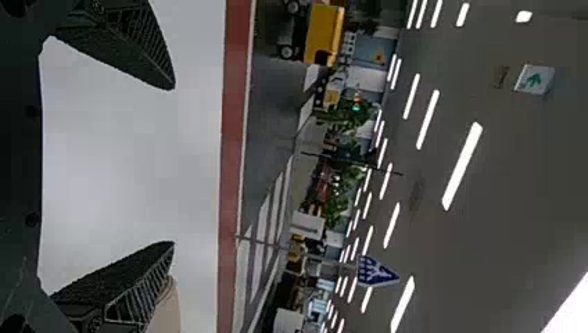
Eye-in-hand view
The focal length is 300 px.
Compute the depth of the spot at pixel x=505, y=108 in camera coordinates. approx. 3.34 m
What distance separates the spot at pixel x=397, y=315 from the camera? approx. 5.02 m
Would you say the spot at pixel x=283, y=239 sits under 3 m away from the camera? no
